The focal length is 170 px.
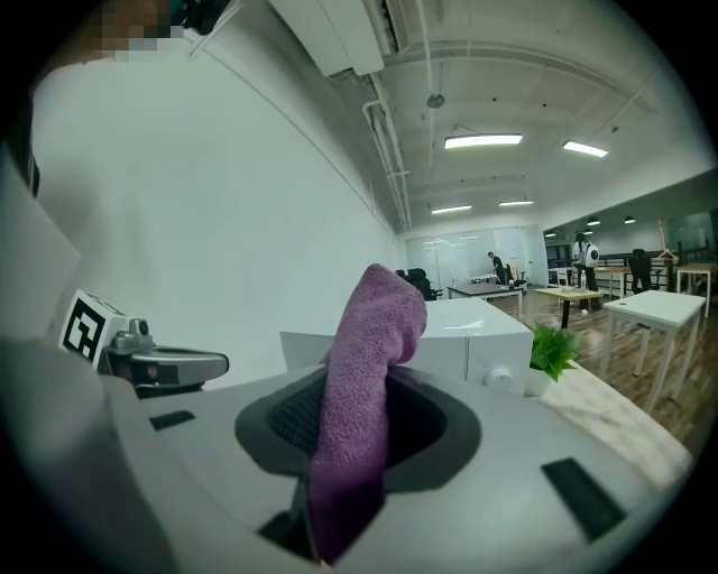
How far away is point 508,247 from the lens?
3893 mm

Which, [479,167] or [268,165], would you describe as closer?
[268,165]

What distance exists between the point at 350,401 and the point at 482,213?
5902 mm

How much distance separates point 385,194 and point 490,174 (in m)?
2.99

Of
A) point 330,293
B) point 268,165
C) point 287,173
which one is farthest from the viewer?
point 330,293

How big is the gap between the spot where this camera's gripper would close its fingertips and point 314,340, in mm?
220

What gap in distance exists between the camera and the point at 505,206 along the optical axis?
3.79 meters

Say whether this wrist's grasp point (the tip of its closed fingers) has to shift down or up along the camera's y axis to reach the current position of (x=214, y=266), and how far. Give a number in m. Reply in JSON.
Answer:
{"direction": "up", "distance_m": 0.114}

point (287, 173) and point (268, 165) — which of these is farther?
point (287, 173)

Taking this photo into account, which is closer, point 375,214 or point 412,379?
point 412,379

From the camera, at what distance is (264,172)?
2.112 ft

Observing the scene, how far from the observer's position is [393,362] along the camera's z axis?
86 mm

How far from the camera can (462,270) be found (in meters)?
4.54

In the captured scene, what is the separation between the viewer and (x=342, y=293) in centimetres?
132.3

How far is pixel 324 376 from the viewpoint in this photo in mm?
79

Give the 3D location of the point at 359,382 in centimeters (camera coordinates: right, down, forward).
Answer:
(0.0, 4.5, 7.1)

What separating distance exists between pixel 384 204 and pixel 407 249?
1.91 metres

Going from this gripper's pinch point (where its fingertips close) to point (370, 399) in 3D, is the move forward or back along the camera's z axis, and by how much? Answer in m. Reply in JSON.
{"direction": "back", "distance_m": 0.038}

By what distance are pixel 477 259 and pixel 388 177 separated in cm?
362.7

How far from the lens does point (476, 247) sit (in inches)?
169.92

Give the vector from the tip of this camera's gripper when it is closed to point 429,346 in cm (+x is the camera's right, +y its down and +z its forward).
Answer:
(10.8, 3.5, 11.8)

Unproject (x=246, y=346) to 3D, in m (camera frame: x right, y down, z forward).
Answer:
(-0.394, 0.217, 0.511)

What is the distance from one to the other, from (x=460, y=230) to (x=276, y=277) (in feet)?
17.50

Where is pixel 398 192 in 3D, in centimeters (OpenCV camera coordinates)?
(79.8, -185.0, 307.2)

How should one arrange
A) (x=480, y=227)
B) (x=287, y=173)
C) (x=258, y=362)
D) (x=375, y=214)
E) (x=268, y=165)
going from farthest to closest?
(x=480, y=227) > (x=375, y=214) > (x=287, y=173) > (x=268, y=165) > (x=258, y=362)

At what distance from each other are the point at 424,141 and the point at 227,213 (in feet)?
12.03

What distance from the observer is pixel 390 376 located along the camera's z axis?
0.08m
